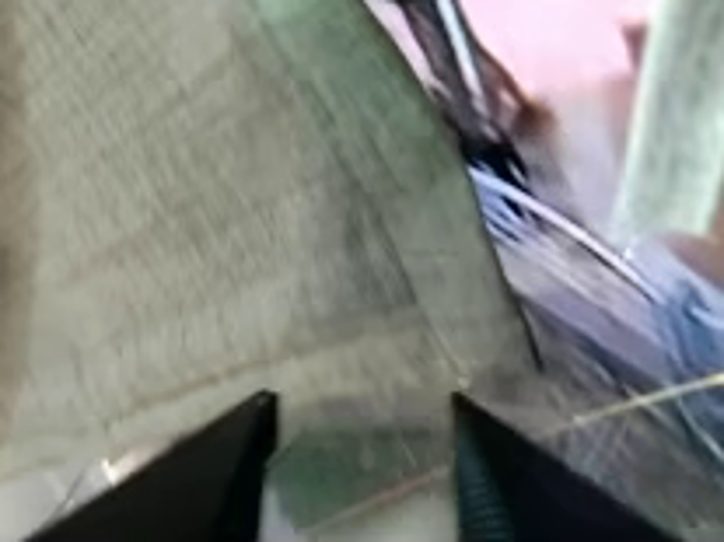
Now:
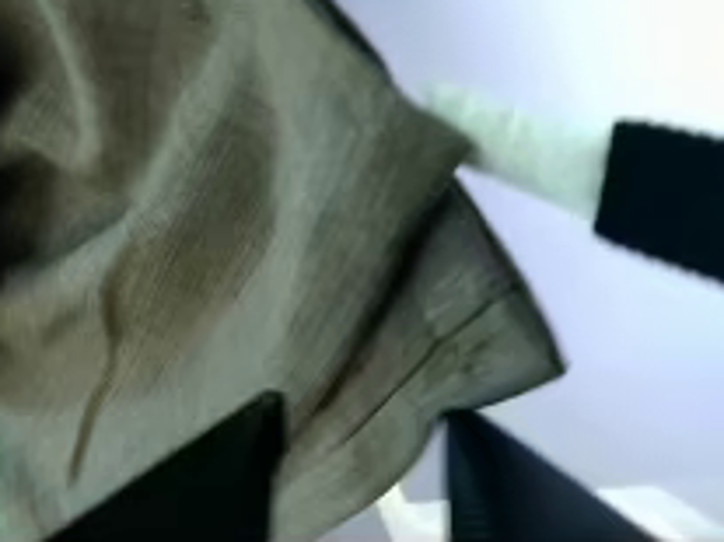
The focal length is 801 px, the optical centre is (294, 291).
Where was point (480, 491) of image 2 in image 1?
on the gripper
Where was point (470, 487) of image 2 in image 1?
on the gripper
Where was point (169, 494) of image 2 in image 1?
on the gripper
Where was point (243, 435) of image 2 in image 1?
on the gripper
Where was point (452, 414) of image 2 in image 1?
on the gripper
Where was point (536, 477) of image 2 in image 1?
on the gripper
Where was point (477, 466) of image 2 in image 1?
on the gripper
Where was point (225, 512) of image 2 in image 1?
on the gripper
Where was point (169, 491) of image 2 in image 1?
on the gripper
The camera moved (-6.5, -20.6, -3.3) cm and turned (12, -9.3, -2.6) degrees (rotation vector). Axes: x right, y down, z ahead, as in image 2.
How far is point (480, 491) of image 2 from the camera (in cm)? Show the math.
Same point in image 1: it moves with the camera, so can't triangulate
Estimated depth ≈ 13.1 cm
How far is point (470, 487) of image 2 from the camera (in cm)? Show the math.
Same point in image 1: it moves with the camera, so can't triangulate
Estimated depth ≈ 13.8 cm
